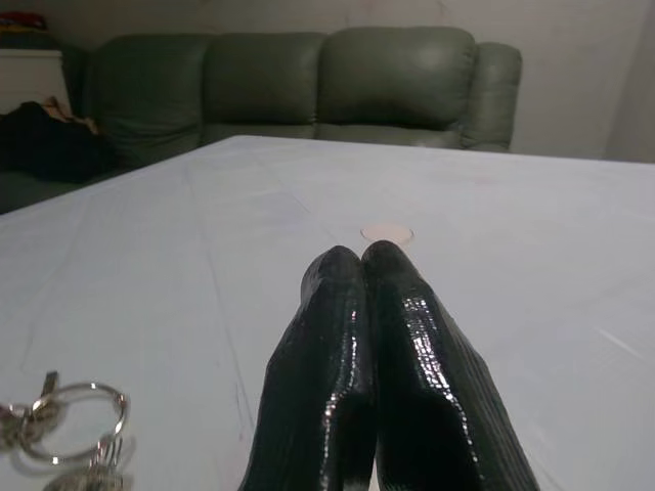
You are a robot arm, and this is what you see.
Prompt: How far away does the surface at (232, 339) sit from the point where this was shot (cm)? Digits only.
Response: 24.4

Prompt: Out of the surface at (218, 446) and the surface at (574, 227), which one is the farther away?
Response: surface at (574, 227)

Prompt: Estimate how far from the lens the surface at (123, 368) is. (Unit: cm) Digits only.
Response: 21.9

